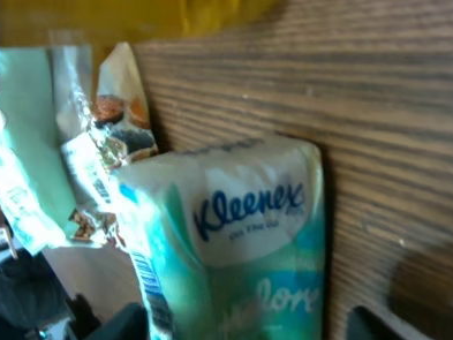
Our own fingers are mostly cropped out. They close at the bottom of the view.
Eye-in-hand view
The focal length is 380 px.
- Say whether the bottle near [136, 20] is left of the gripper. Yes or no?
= yes
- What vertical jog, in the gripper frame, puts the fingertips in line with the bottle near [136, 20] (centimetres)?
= 7.0 up
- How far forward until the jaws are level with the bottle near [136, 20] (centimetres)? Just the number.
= 2.7
